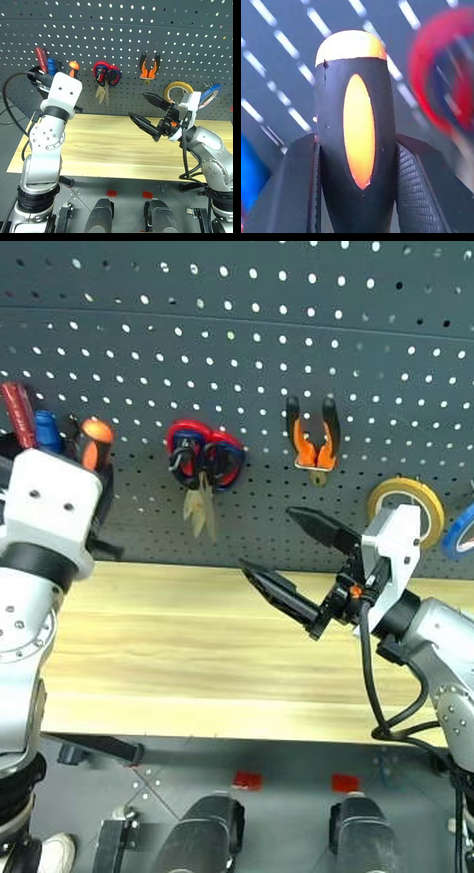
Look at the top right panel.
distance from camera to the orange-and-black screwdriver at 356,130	8.2 cm
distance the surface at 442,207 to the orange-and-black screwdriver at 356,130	2.9 cm
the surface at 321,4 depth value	16.2 cm
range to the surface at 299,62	17.6 cm
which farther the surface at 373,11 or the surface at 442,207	the surface at 373,11
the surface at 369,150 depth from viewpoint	8.2 cm
